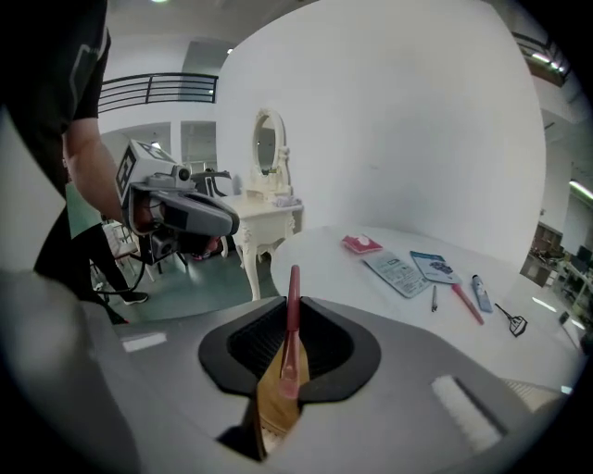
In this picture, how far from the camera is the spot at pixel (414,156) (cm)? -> 43.2 centimeters
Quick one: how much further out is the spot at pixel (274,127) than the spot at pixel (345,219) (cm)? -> 15.5 centimeters
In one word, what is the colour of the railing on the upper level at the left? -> Black
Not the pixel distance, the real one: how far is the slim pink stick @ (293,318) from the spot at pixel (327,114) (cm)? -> 95.8 centimeters
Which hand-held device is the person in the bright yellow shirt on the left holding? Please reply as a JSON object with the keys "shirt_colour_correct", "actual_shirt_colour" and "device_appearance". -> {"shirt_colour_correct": false, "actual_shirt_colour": "black", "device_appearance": "a grey and white hand-held device"}
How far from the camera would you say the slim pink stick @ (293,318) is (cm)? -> 9.5 centimeters
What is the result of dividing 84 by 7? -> Dividing 84 by 7 gives 12.
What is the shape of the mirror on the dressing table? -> An upright oval
